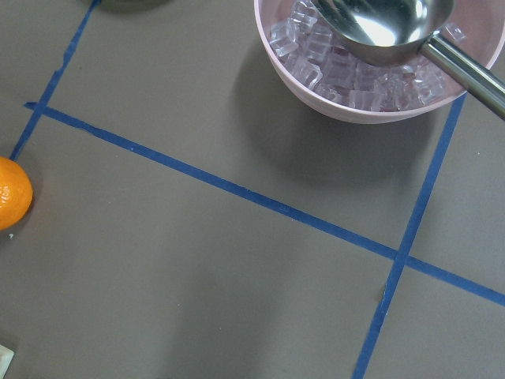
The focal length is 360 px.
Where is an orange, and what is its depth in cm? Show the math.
Location: (16, 193)
Opposite edges: (16, 163), (16, 222)
Apparent span = 222 - 163 = 59 px
Real span ~ 5.7 cm
Distance from the camera = focal length * real span / apparent span = 360 * 5.7 / 59 = 34.8 cm
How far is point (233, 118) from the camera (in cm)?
37.6
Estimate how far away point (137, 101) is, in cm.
38.4
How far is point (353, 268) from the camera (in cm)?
34.6
